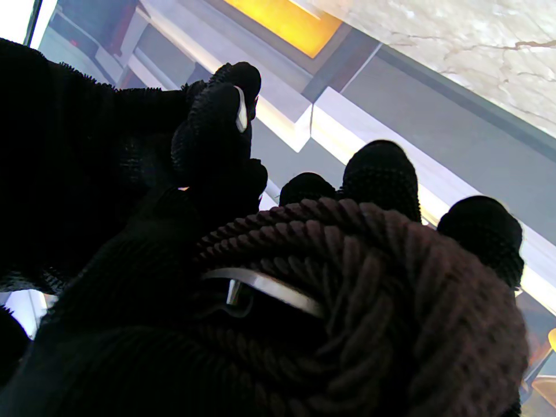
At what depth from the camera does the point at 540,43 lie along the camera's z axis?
0.644 feet

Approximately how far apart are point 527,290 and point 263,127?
396 millimetres

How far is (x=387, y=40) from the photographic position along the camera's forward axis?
0.400 metres

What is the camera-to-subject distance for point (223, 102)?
0.104m

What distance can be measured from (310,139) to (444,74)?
185 mm

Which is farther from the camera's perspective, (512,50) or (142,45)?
(142,45)

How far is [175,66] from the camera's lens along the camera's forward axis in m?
0.629

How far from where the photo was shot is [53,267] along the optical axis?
0.118m

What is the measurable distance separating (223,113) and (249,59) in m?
0.482

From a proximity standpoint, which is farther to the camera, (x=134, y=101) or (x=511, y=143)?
(x=511, y=143)

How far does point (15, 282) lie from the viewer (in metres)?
0.112

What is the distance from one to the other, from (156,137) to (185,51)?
574 mm

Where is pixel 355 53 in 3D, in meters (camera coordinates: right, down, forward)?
(0.110, -0.217, 0.445)

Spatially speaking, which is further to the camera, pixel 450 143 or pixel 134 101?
pixel 450 143

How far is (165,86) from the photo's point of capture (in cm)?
63.6

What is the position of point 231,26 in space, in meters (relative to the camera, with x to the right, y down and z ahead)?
(-0.079, -0.315, 0.567)

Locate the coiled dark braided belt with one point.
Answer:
(351, 301)

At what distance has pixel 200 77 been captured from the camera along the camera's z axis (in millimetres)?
588
